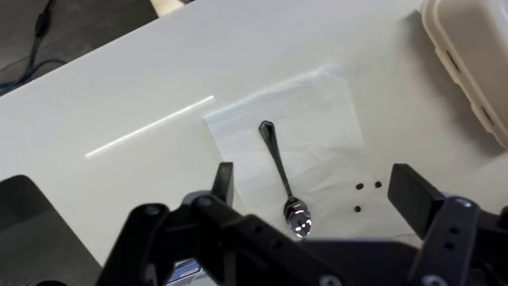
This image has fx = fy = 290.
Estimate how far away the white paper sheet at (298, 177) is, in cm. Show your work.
True size ≈ 17.7 cm
Edges: (243, 202), (363, 149)
Apparent size = √((363 − 243)² + (202 − 149)²) = 131 px
Depth = focal length × true size / apparent size = 290 × 17.7 / 131 = 39.2 cm
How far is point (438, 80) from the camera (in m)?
0.37
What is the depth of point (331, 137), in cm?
37.9
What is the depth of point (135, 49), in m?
0.34
